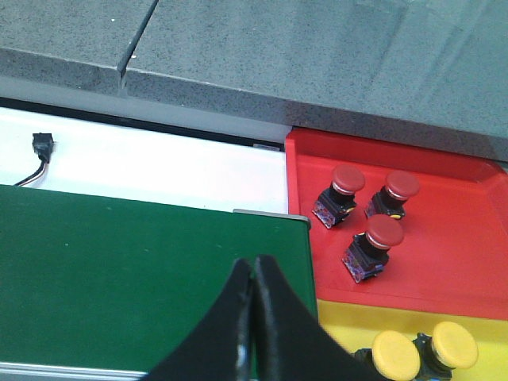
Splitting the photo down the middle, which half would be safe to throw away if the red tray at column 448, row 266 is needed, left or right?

left

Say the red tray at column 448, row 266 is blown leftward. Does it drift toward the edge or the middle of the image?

the middle

